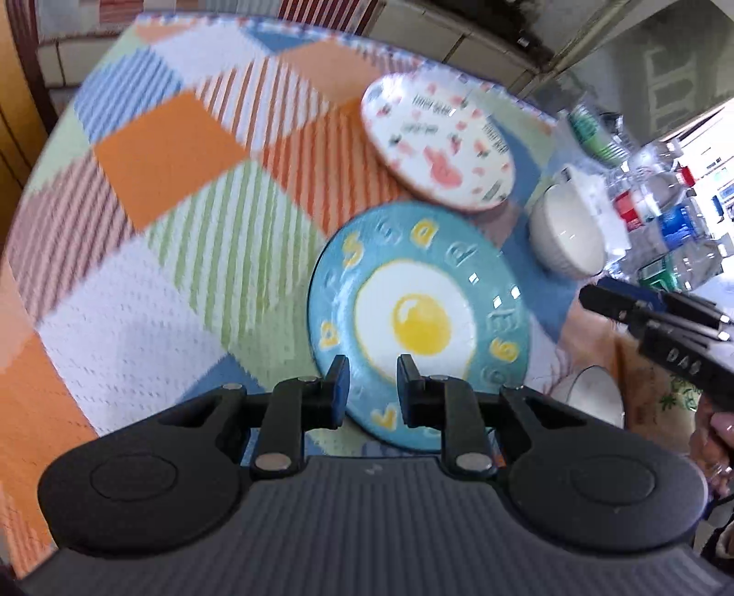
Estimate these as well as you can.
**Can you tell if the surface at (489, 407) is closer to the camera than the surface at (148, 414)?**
Yes.

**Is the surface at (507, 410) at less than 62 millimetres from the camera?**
No.

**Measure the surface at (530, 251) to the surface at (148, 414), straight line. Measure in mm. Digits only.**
422

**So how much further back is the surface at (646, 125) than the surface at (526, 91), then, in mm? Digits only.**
361

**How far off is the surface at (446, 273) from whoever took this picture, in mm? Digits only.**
295

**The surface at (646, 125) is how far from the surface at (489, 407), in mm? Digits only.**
2596

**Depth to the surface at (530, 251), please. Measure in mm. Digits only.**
388

